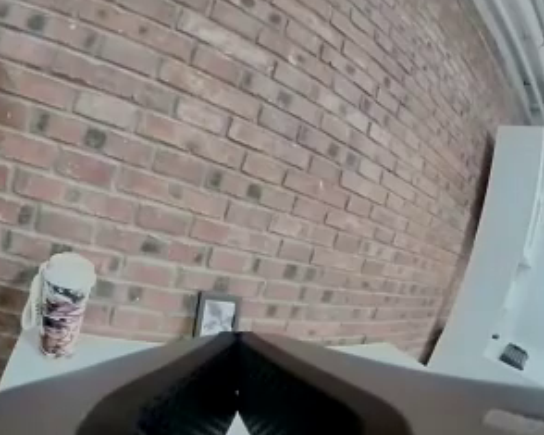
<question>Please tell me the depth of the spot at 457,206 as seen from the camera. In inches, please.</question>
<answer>48.6 in.</answer>
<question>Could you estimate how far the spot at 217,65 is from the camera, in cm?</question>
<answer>51.9 cm.</answer>
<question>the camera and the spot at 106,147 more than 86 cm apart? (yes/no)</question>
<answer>No.</answer>
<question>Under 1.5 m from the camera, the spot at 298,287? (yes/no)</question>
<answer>Yes.</answer>
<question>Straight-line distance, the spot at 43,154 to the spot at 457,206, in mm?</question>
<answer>1536 mm.</answer>
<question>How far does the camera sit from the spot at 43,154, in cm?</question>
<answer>38.4 cm.</answer>
